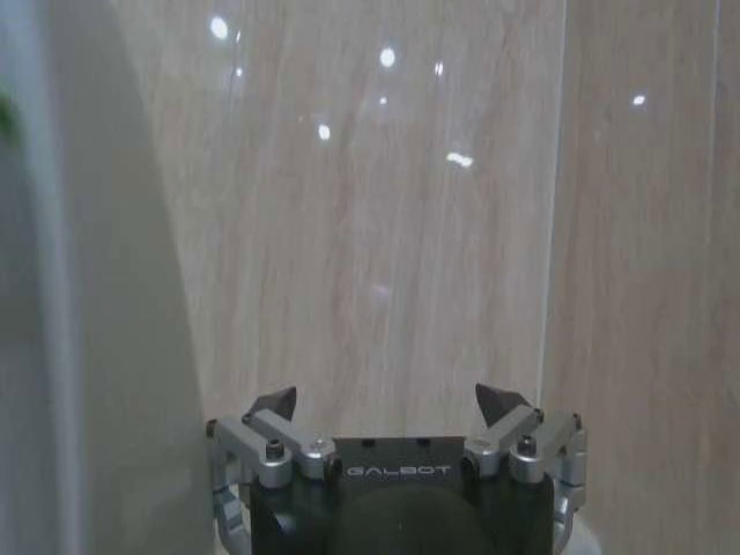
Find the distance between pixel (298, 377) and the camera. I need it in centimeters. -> 44.6 cm.
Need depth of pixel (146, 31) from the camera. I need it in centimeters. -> 53.5 cm.
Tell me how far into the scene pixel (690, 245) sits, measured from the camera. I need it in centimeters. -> 29.6 cm.
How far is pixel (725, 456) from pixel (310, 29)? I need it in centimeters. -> 56.2 cm.
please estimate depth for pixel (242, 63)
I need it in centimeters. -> 52.2 cm.
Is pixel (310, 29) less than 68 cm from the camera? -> Yes.
